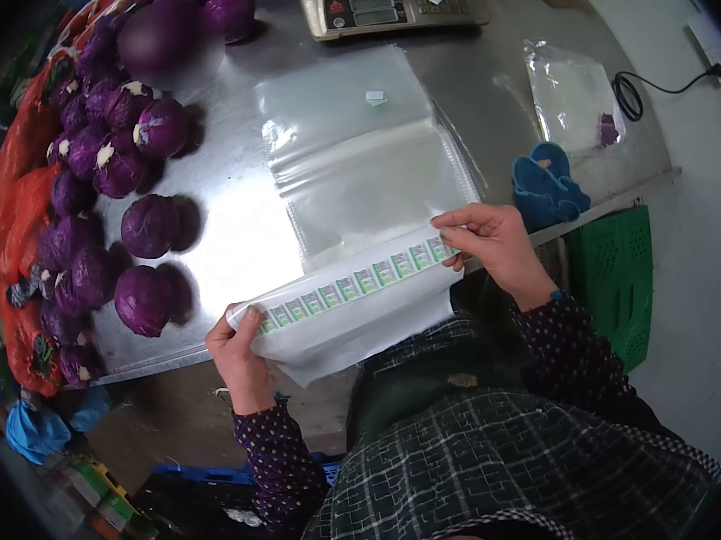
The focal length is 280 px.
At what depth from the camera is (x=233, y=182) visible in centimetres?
41.6

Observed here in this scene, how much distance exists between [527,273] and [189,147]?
0.56 m

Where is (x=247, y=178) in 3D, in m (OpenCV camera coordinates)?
(-0.186, -0.150, 0.410)

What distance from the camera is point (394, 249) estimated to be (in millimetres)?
275

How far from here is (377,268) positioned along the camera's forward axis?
276mm

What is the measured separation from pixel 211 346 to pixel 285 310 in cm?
10.6

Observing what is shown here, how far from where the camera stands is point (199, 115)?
15.57 inches

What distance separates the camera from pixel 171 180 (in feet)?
1.37

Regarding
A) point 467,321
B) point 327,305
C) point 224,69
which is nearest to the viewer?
point 327,305

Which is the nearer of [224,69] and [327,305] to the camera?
[327,305]

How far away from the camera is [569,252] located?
643 mm

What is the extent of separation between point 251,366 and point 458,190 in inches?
13.86

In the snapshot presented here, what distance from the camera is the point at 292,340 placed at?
1.010ft

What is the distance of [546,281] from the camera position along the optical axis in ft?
0.78

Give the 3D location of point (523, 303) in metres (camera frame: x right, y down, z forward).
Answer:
(0.177, 0.038, 0.265)

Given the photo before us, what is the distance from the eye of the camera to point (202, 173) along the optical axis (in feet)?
1.37

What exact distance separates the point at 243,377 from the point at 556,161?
0.58m

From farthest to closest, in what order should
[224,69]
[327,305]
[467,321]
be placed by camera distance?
[467,321], [224,69], [327,305]

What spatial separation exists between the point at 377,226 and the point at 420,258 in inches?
4.66

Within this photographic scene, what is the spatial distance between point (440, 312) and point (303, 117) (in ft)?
1.23

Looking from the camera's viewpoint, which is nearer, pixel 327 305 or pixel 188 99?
pixel 327 305

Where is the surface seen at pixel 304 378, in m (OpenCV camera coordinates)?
(-0.092, 0.175, 0.417)
